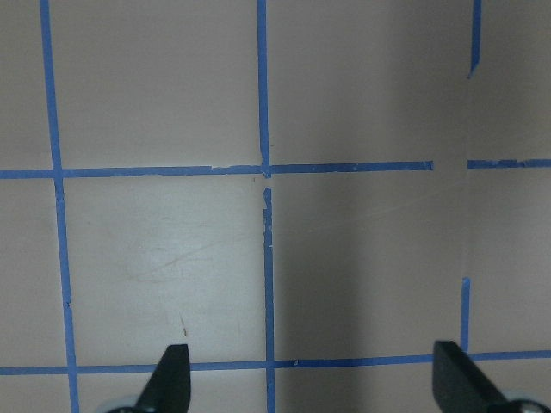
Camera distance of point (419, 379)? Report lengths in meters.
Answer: 0.497
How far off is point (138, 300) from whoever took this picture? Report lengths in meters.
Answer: 0.476
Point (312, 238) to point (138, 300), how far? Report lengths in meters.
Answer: 0.221
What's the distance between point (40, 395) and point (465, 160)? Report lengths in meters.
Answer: 0.585
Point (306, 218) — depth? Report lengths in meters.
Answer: 0.470
